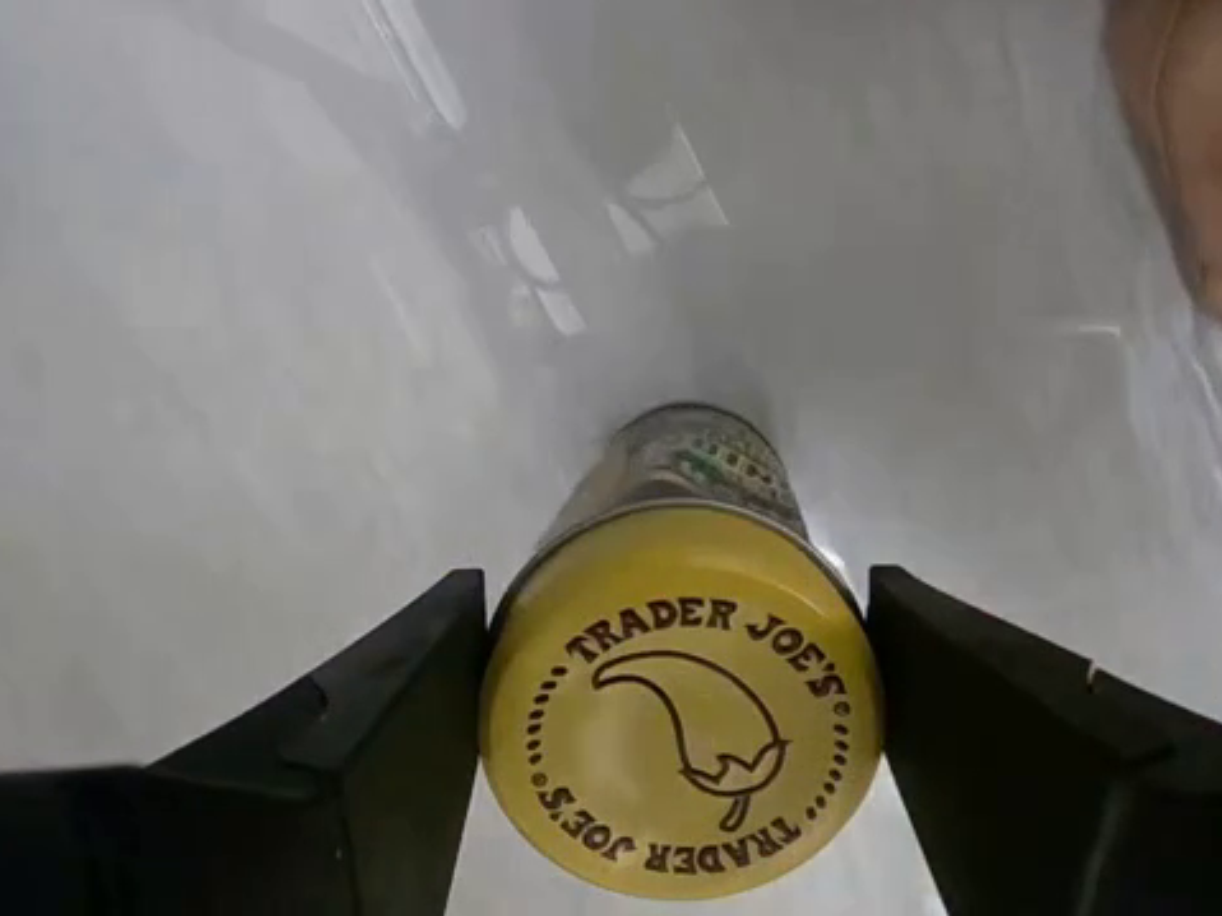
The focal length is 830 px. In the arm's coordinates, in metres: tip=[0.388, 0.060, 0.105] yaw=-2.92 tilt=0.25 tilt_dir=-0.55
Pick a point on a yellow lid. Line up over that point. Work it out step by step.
Yellow lid: pixel (682, 728)
Spot straight below the gripper: (687, 602)
Offset right in the picture ~ 0.001 m
Offset up in the picture ~ -0.009 m
Picture right, in the arm's axes = (cos(yaw), sin(yaw)) = (cos(-2.92), sin(-2.92)) = (-0.976, -0.220)
Picture up, in the arm's axes = (-sin(yaw), cos(yaw)) = (0.220, -0.976)
Move = offset right * picture right + offset up * picture up = 0.001 * (-0.976, -0.220) + (-0.009) * (0.220, -0.976) = (-0.003, 0.009) m
Target = tip + move = (0.388, 0.060) + (-0.003, 0.009) = (0.385, 0.069) m
Length of the move = sqrt((-0.003)**2 + 0.009**2) = 0.009 m
Lined up already (within 0.02 m)? 0.009 < 0.02, so yes
